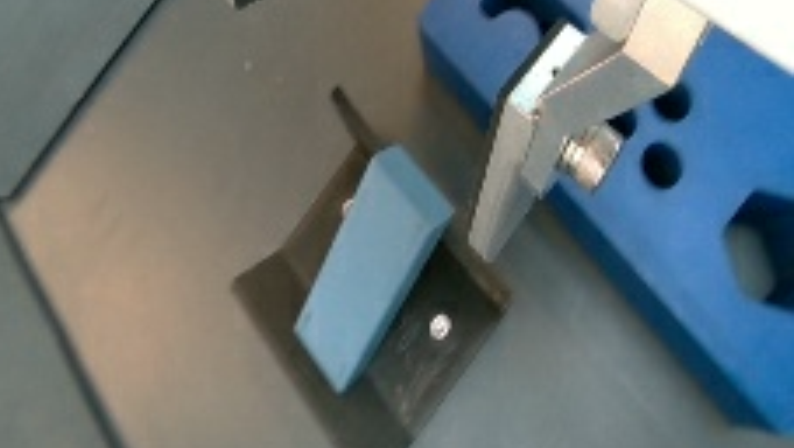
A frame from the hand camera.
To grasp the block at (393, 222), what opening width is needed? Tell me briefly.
The physical width of the block at (393, 222) comes out to 4.5 centimeters.
